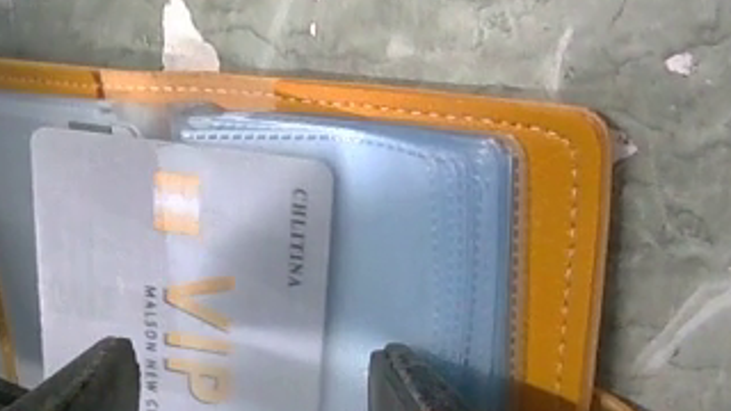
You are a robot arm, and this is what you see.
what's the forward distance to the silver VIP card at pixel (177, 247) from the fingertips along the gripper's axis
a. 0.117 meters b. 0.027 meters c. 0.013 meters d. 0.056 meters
b.
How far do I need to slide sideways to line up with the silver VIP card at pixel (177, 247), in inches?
0.7 inches to the left
